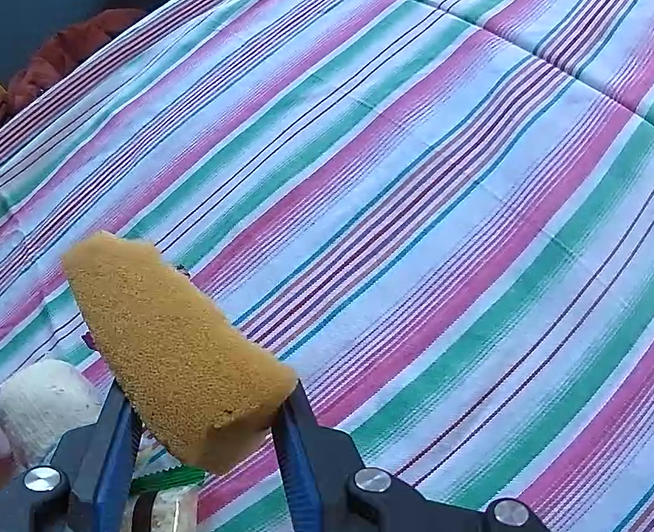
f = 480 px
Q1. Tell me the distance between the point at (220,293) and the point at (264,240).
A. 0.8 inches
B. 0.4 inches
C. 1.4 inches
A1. C

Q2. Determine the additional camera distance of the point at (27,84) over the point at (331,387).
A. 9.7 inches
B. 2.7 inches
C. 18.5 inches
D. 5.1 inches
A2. A

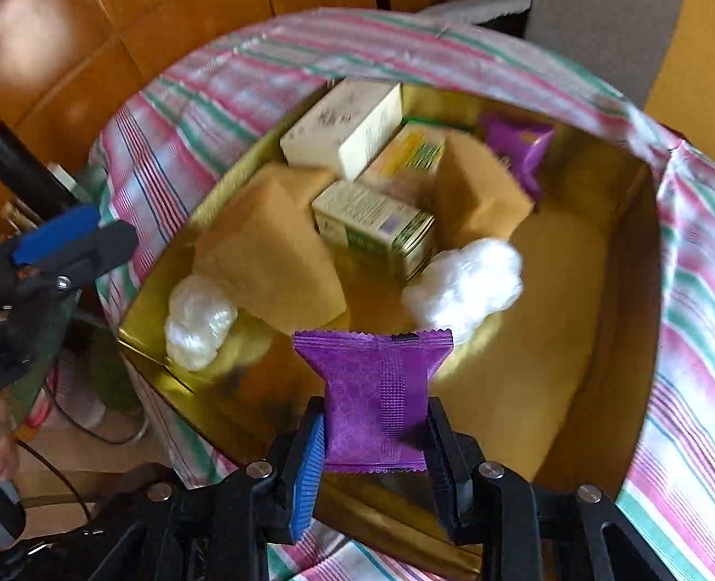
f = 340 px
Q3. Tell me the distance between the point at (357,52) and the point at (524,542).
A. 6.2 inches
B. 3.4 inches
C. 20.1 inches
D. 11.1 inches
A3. C

